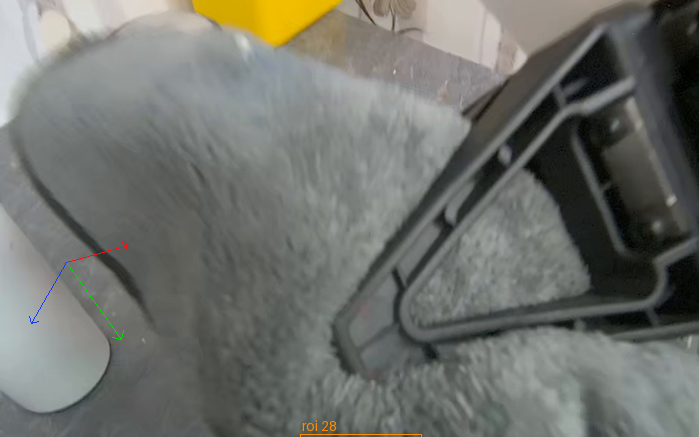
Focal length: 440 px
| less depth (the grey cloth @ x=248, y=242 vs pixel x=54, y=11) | the grey cloth @ x=248, y=242 |
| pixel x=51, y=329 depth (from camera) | 29 centimetres |
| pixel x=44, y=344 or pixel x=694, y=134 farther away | pixel x=44, y=344 |
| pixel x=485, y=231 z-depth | 8 centimetres |
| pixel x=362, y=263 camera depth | 7 centimetres |
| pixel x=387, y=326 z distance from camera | 7 centimetres |
